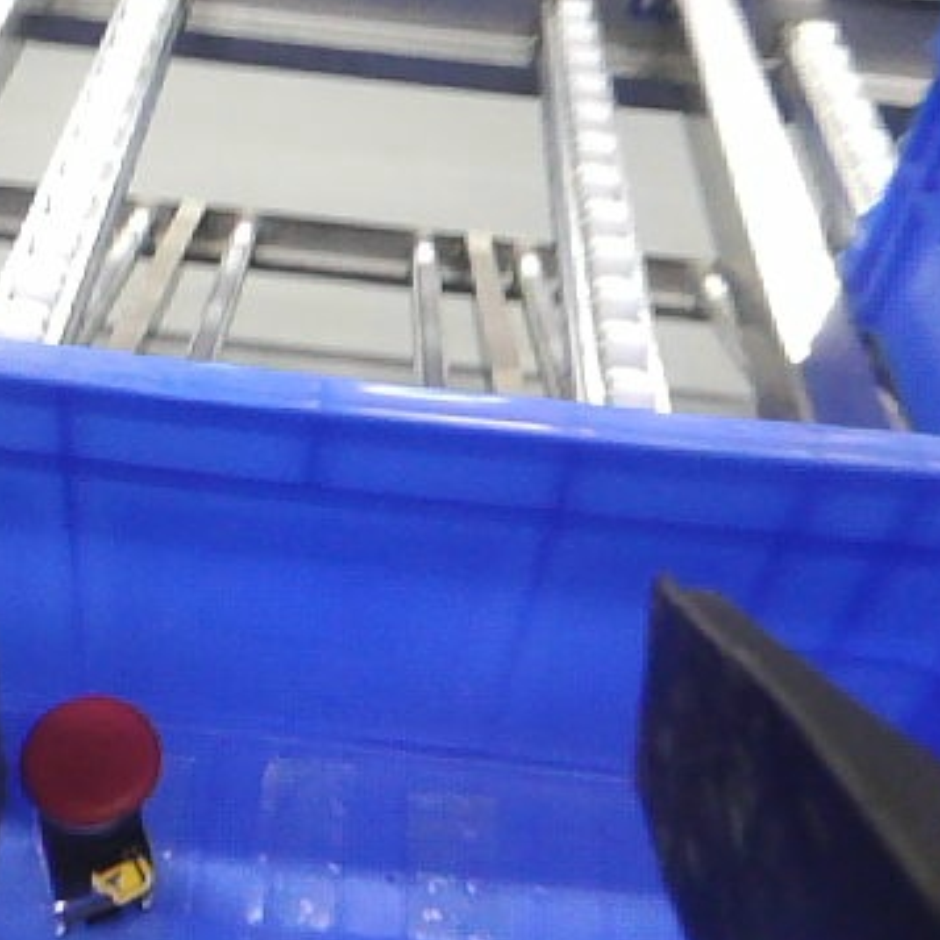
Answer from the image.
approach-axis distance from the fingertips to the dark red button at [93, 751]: 20.0 centimetres
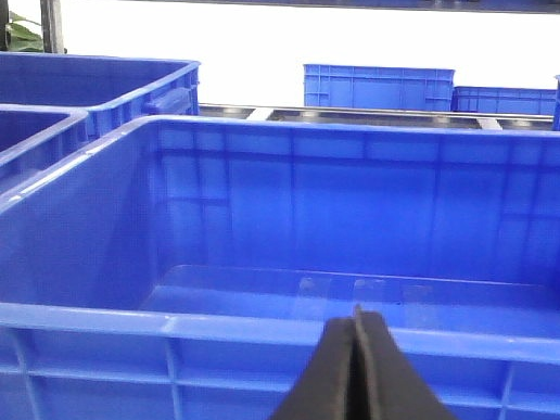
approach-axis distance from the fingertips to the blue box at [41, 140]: 32.5 centimetres
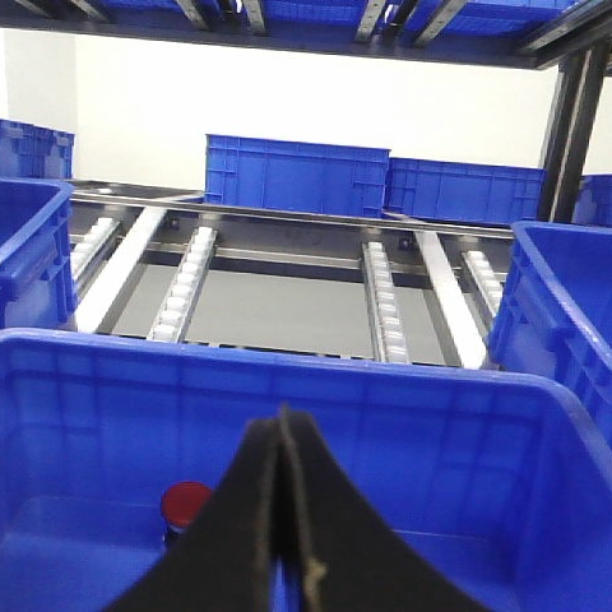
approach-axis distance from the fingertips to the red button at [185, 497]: 27.1 centimetres
